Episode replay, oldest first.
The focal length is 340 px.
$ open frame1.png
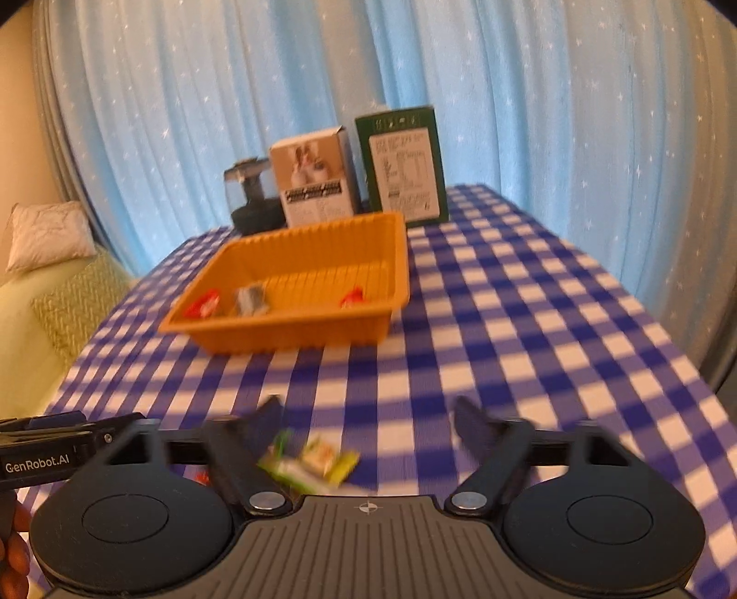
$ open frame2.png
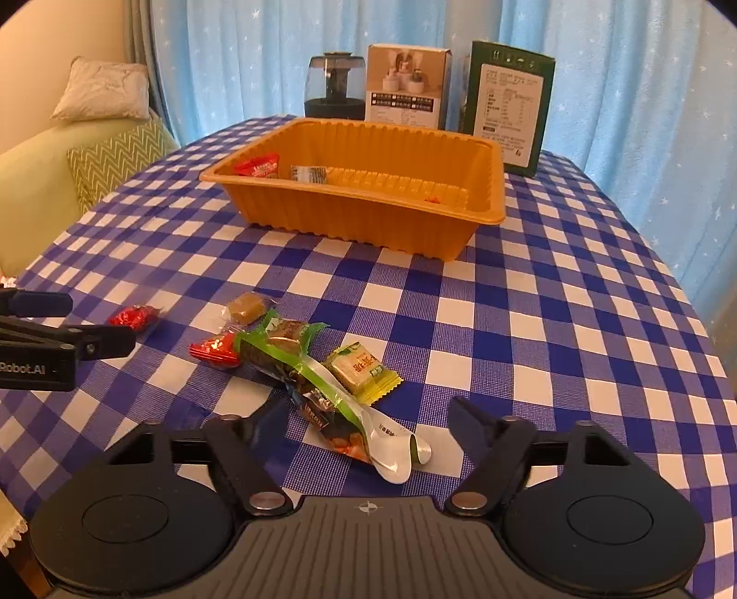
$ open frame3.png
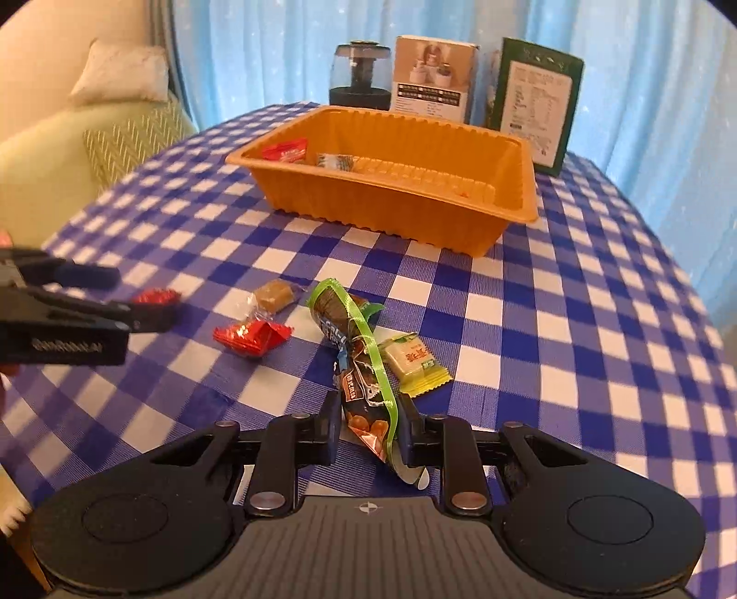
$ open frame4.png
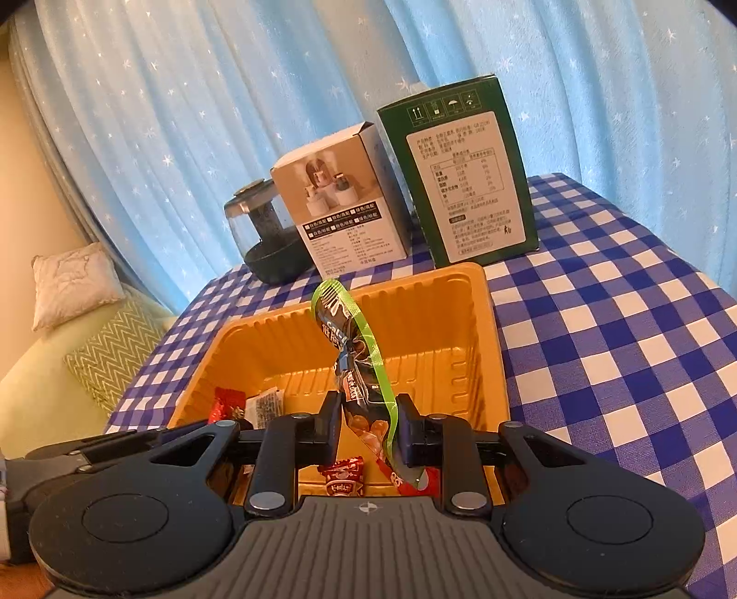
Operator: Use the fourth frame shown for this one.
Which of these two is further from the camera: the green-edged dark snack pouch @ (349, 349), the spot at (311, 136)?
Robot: The spot at (311, 136).
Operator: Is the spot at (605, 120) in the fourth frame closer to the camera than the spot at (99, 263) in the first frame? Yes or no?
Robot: Yes.
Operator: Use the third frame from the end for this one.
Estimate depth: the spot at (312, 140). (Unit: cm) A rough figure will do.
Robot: About 42 cm.
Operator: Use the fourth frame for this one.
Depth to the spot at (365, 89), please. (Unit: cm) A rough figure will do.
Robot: About 51 cm.
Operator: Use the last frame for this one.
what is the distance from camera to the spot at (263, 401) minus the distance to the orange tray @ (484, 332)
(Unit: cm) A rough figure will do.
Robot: About 10 cm.
